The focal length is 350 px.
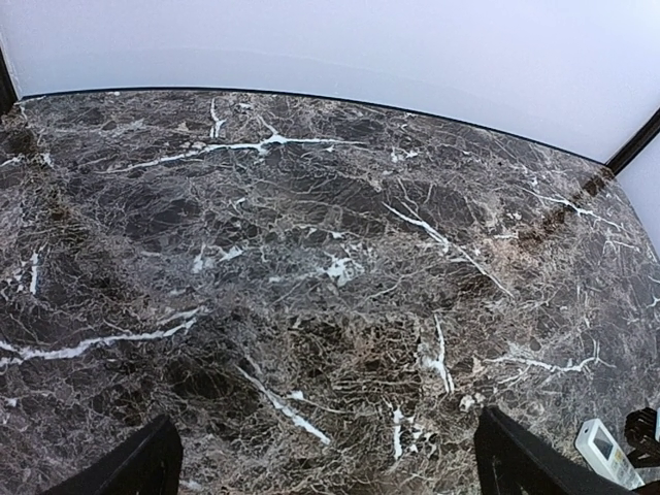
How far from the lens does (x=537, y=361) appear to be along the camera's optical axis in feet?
0.983

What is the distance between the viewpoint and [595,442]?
0.828 ft

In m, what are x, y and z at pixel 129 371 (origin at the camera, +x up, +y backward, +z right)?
(-0.087, -0.216, -0.137)

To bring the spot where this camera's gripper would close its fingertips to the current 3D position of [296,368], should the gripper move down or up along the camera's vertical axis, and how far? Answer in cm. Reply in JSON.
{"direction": "down", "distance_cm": 3.4}

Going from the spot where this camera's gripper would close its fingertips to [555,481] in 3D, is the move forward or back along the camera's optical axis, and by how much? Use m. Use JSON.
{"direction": "back", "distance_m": 0.041}

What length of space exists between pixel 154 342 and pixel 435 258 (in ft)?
0.857

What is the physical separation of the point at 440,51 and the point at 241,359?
1.461ft

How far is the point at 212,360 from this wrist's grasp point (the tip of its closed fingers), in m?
0.168

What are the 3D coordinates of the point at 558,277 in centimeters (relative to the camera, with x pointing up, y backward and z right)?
(-3.6, -36.9, 29.3)

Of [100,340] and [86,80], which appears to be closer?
[100,340]

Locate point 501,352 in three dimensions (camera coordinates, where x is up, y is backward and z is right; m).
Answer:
(-0.098, -0.296, 0.171)

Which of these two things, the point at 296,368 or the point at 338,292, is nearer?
the point at 296,368

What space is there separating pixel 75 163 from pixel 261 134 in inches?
7.93

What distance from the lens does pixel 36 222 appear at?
0.820 ft

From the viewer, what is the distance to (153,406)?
209mm

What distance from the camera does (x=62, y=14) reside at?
274mm

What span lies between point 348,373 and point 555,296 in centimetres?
27.4

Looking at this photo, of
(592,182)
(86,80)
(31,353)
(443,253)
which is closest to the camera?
(31,353)

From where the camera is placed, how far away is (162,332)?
0.780 ft

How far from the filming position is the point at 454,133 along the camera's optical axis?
46.2cm

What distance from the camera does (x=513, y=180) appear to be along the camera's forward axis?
0.443 meters

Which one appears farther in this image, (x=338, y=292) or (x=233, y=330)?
(x=338, y=292)

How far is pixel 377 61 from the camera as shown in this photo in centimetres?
42.1

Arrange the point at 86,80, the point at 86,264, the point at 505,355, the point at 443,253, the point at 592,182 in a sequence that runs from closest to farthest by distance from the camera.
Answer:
the point at 86,264 < the point at 505,355 < the point at 443,253 < the point at 86,80 < the point at 592,182

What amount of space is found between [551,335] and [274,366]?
0.293 metres

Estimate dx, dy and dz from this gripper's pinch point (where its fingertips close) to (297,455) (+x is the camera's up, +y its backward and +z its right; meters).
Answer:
(-0.089, -0.124, -0.019)

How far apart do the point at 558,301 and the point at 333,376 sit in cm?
28.8
